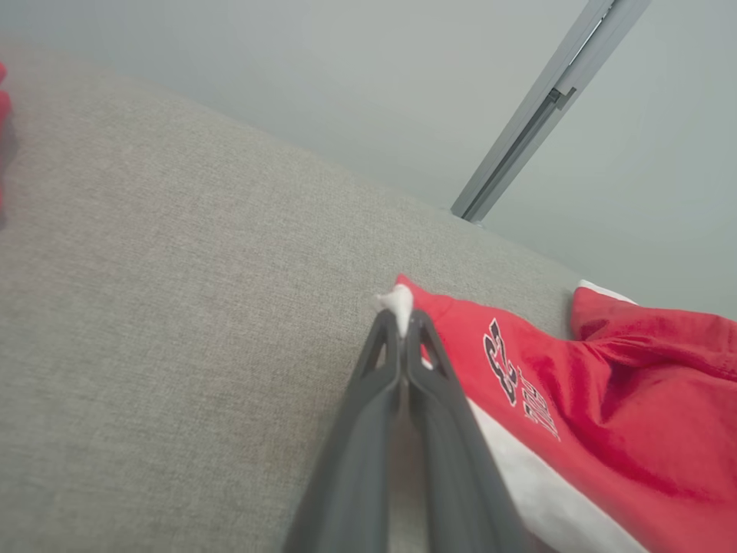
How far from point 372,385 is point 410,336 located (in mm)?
17

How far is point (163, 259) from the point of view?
0.187 metres

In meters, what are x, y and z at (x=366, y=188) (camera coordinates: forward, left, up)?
(0.337, 0.001, 0.077)

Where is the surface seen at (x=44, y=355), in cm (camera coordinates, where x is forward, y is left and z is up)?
(13.9, 11.4, -2.8)

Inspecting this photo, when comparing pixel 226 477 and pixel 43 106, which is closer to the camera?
pixel 226 477

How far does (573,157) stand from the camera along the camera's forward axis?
60.8 centimetres

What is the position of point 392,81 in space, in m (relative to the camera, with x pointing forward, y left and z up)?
(0.554, -0.036, 0.282)

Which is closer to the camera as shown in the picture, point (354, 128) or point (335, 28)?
point (335, 28)

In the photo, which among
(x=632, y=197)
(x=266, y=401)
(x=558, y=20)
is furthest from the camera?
(x=632, y=197)

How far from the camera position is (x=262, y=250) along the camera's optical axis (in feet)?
0.717

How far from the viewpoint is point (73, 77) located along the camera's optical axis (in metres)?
0.269

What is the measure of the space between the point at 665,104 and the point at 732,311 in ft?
1.890

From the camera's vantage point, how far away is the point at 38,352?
13.9 centimetres

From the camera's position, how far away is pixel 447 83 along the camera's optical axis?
1.802 ft

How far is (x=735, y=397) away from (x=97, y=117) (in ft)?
1.299

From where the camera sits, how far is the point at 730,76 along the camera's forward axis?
50.0cm

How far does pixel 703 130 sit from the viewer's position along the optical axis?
552mm

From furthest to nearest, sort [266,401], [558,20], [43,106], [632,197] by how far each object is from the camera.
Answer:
[632,197]
[558,20]
[43,106]
[266,401]

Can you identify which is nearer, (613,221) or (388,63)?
(388,63)

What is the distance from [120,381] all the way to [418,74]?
544mm

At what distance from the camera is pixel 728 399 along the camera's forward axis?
16.6 cm

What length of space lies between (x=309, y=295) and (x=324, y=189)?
12.1 cm

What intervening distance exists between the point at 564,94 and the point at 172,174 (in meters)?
0.565
